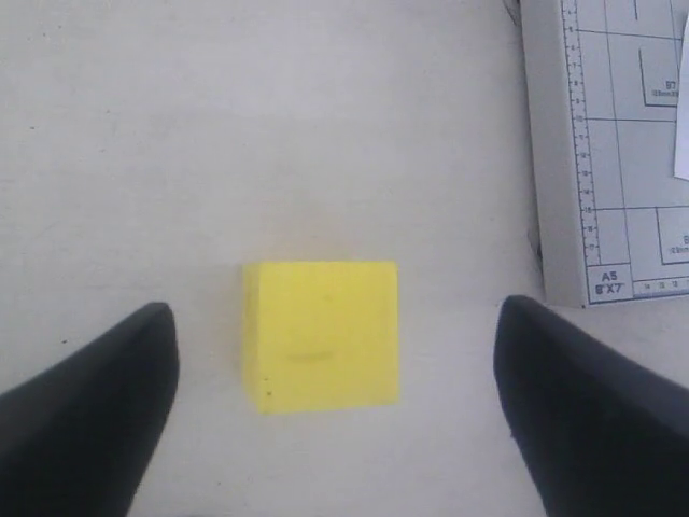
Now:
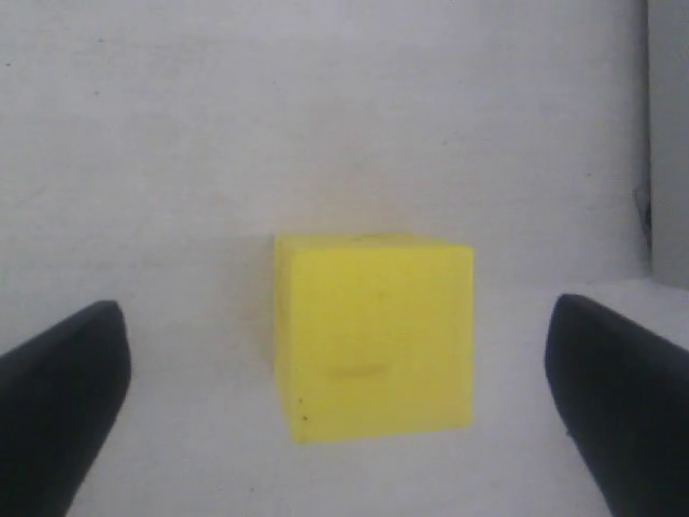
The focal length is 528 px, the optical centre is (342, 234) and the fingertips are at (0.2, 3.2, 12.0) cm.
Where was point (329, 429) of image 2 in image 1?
[288, 402]
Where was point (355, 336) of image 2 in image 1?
[308, 330]
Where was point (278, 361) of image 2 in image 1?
[245, 364]
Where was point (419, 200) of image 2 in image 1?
[358, 238]
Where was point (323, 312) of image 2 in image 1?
[283, 311]
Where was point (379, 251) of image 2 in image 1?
[325, 265]
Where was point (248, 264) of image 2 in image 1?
[219, 288]
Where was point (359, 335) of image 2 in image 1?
[310, 329]
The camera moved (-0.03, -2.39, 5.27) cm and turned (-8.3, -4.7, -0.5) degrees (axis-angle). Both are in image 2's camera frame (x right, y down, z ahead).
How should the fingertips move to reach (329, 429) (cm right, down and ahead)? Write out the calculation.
Same point in image 1: (288, 402)
Lens distortion: small
Corrected for the turn = (288, 402) rotated by (8.3, 4.7, 0.5) degrees = (332, 320)
Disparity in y = 320 - 429 = -109 px
Pixels from centre = 320 - 234 = 86 px
Depth = (focal length × move down - pixels from centre × move ahead) / disparity = (528 × (-2.39) - 86 × 5.27) / (-109) = (-1261.92 - 453.22) / (-109) = -1715.14 / (-109) = 15.7 cm
Right of the camera = (x - centre x) × depth / focal length = (329 - 342) × 15.7 / 528 = -0.4 cm
Down from the camera = (y - centre y) × depth / focal length = (429 - 234) × 15.7 / 528 = 5.8 cm
Offset = (right, down, depth) - fingertips = (-0.4, 5.8, 15.7) - (0.2, 3.2, 12.0) = (-0.6, 2.6, 3.7) cm
Between the fingers? no
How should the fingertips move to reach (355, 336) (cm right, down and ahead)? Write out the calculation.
Same point in image 1: (308, 330)
Lens distortion: small
Corrected for the turn = (308, 330) rotated by (8.3, 4.7, 0.5) degrees = (351, 252)
Disparity in y = 252 - 336 = -84 px
Pixels from centre = 252 - 234 = 18 px
Depth = (focal length × move down - pixels from centre × move ahead) / disparity = (528 × (-2.39) - 18 × 5.27) / (-84) = (-1261.92 - 94.86) / (-84) = -1356.78 / (-84) = 16.2 cm
Right of the camera = (x - centre x) × depth / focal length = (355 - 342) × 16.2 / 528 = 0.4 cm
Down from the camera = (y - centre y) × depth / focal length = (336 - 234) × 16.2 / 528 = 3.1 cm
Offset = (right, down, depth) - fingertips = (0.4, 3.1, 16.2) - (0.2, 3.2, 12.0) = (0.2, -0.1, 4.2) cm
Between the fingers? no
